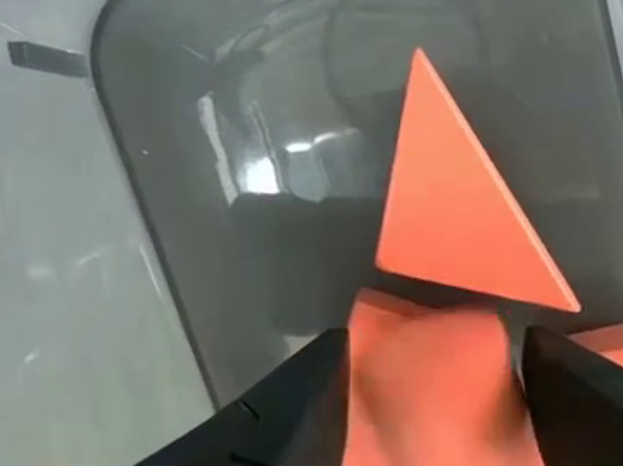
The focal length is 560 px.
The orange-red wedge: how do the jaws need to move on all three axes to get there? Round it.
Right 0 centimetres; up 3 centimetres; forward 1 centimetre
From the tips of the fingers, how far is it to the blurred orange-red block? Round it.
2 centimetres
